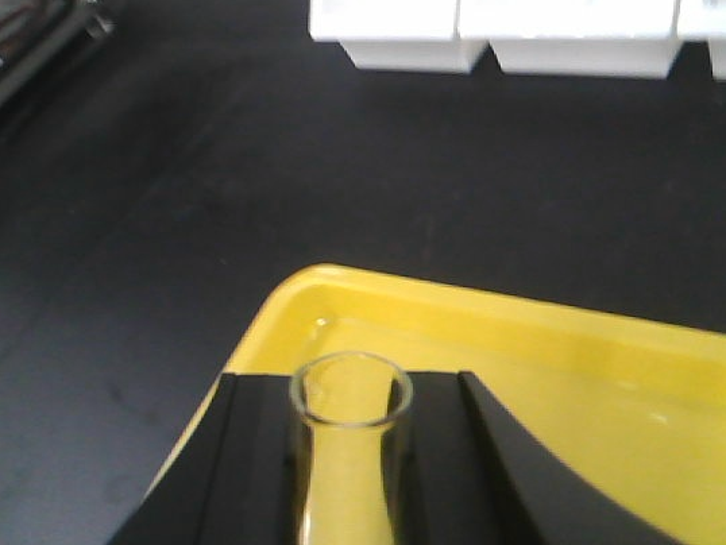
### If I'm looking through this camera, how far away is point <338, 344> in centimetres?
42.5

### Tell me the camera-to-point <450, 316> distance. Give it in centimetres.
37.4

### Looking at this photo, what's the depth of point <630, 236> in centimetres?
39.1

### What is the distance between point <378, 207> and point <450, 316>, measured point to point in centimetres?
14.6

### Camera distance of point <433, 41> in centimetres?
51.6

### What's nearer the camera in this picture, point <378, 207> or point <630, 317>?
point <630, 317>

